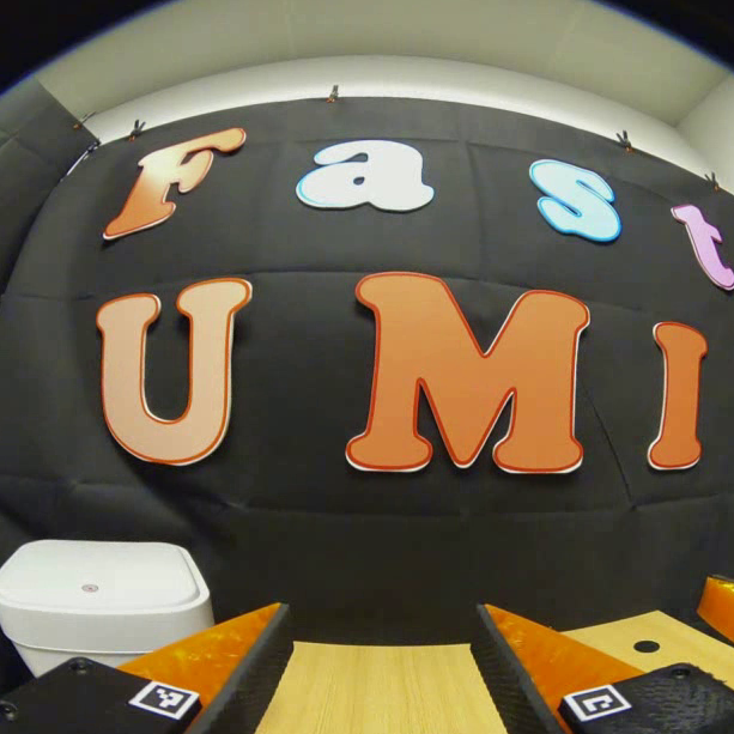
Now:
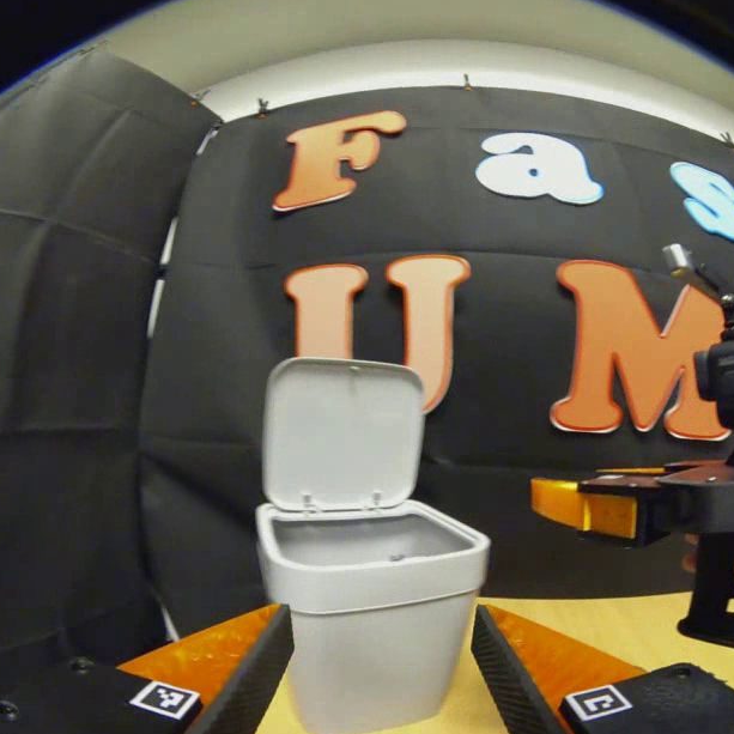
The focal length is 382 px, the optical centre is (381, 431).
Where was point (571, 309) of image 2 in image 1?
[370, 330]
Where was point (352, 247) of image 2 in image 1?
[158, 274]
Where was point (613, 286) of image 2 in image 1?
[422, 300]
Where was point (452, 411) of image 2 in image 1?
[237, 450]
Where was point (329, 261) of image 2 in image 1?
[135, 290]
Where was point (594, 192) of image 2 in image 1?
[423, 196]
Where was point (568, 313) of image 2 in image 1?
[367, 334]
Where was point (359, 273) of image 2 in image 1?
[155, 302]
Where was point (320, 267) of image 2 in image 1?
[125, 297]
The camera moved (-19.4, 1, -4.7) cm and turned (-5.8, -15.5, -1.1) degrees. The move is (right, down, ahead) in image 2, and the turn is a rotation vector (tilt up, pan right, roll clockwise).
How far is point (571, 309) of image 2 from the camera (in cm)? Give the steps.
Match in image 1: (370, 330)
Lens distortion: too large to triangulate
Estimated depth ≈ 57.9 cm
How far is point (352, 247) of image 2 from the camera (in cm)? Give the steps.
Match in image 1: (158, 274)
Lens distortion: too large to triangulate
Estimated depth ≈ 67.3 cm
